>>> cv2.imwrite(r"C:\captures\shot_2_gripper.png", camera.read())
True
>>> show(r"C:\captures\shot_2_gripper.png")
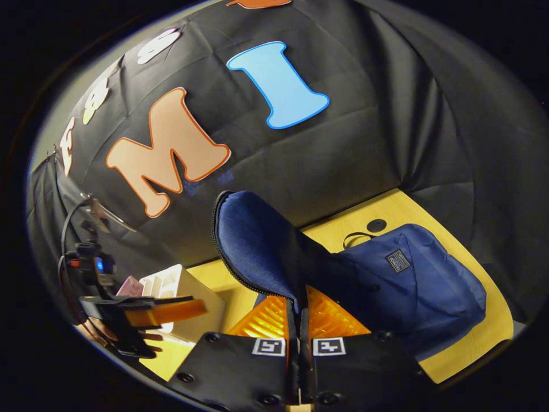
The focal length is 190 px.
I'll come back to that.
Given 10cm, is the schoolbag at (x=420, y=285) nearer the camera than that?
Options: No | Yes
No
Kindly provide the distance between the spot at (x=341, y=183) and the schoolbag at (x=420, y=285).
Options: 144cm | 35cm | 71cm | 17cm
35cm
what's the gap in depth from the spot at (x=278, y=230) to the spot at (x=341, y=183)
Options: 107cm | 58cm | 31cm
31cm
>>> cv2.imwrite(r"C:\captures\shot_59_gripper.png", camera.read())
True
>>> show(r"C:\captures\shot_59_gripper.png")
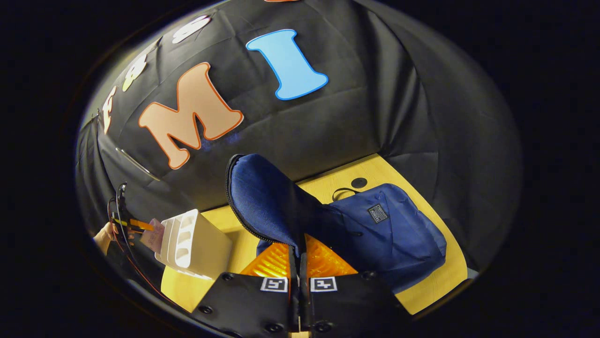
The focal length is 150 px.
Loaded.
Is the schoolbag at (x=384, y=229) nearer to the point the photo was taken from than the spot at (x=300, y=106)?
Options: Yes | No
Yes
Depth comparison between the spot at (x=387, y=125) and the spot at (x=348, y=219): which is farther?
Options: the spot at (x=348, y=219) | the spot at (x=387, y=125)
the spot at (x=387, y=125)
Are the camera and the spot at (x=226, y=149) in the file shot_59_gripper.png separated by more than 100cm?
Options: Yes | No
No
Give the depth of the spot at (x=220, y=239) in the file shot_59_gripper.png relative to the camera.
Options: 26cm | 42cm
42cm
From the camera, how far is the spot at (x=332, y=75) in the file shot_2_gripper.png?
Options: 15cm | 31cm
31cm
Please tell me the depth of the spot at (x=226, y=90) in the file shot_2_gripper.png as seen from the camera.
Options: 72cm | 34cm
34cm
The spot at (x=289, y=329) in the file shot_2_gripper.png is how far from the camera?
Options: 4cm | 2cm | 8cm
8cm
